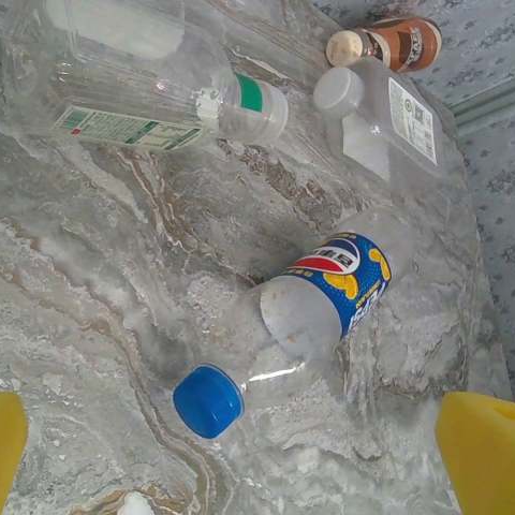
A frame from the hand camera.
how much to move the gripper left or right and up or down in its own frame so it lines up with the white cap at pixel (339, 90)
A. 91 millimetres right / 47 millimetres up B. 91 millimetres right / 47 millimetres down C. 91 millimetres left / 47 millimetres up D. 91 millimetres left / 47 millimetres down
A. 91 millimetres right / 47 millimetres up

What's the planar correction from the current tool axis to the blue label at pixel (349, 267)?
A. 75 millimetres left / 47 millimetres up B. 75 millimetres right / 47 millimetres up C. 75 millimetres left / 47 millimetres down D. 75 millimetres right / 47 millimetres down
D. 75 millimetres right / 47 millimetres down

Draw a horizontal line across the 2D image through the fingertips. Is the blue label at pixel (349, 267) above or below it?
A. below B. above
B. above

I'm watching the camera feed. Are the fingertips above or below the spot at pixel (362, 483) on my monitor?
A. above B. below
A. above

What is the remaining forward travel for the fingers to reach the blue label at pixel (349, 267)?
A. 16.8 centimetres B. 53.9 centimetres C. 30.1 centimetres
A. 16.8 centimetres

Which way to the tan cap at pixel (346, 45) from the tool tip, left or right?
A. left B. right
B. right

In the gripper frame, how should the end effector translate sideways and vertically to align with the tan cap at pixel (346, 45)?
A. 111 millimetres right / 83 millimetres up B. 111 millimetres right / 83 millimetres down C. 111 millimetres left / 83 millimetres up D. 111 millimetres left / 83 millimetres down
A. 111 millimetres right / 83 millimetres up

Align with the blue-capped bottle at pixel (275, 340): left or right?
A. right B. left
A. right

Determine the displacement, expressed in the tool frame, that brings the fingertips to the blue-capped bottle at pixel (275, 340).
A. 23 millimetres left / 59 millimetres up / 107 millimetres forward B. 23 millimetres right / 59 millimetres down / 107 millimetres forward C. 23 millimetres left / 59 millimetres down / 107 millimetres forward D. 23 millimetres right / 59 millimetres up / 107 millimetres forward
B. 23 millimetres right / 59 millimetres down / 107 millimetres forward

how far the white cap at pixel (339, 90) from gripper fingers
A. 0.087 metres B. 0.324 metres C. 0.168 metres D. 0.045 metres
B. 0.324 metres

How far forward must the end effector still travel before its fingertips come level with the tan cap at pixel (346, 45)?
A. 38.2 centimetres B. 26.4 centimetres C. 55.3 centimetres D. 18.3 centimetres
A. 38.2 centimetres

